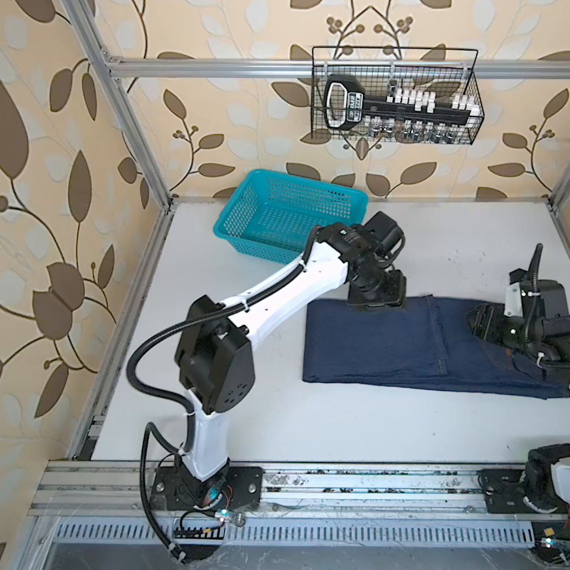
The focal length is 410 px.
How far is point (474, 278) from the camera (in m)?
1.061
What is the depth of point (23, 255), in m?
0.719
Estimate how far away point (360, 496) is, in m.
0.756
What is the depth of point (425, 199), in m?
1.247
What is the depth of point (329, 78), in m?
0.823
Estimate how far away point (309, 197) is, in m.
1.161
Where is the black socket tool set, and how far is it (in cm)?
(396, 113), 86.0 cm
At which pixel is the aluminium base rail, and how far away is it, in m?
(79, 505), 0.739 m
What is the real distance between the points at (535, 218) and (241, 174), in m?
0.870
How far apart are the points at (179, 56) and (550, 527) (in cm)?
119.5
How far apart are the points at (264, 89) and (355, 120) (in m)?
0.262
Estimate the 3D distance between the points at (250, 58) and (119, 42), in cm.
29.0
